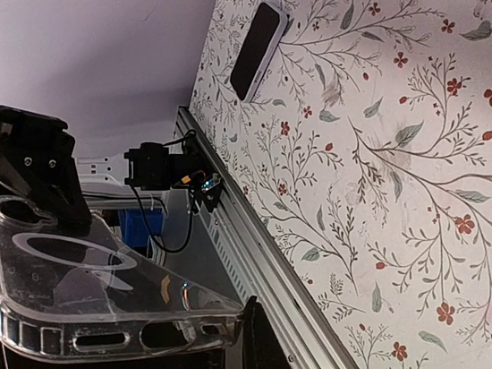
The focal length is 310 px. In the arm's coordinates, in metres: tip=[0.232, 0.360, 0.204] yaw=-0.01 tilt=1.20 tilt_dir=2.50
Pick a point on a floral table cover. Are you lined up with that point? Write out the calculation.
Floral table cover: pixel (369, 152)
Going straight down, the gripper lands at: (462, 241)
Error right in the picture ≈ -0.087 m
Error up in the picture ≈ 0.081 m
Picture right, in the arm's axes = (cos(yaw), sin(yaw)) = (cos(-0.01), sin(-0.01)) = (1.000, -0.010)
Picture up, in the arm's axes = (-sin(yaw), cos(yaw)) = (0.010, 1.000)
Move = error right × picture right + error up × picture up = -0.087 × (1.000, -0.010) + 0.081 × (0.010, 1.000) = (-0.086, 0.082) m
New position = tip + move = (0.232, 0.360) + (-0.086, 0.082) = (0.146, 0.442) m
Length of the move = √((-0.086)² + 0.082²) = 0.119 m
Lined up (within 0.02 m)? 0.119 ≥ 0.02, so no
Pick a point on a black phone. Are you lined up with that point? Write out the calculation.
Black phone: pixel (266, 31)
Going straight down, the gripper lands at: (462, 241)
Error right in the picture ≈ -0.217 m
Error up in the picture ≈ 0.272 m
Picture right, in the arm's axes = (cos(yaw), sin(yaw)) = (cos(-0.01), sin(-0.01)) = (1.000, -0.010)
Picture up, in the arm's axes = (-sin(yaw), cos(yaw)) = (0.010, 1.000)
Move = error right × picture right + error up × picture up = -0.217 × (1.000, -0.010) + 0.272 × (0.010, 1.000) = (-0.214, 0.274) m
New position = tip + move = (0.232, 0.360) + (-0.214, 0.274) = (0.018, 0.634) m
Length of the move = √((-0.214)² + 0.274²) = 0.348 m
Lined up (within 0.02 m)? 0.348 ≥ 0.02, so no
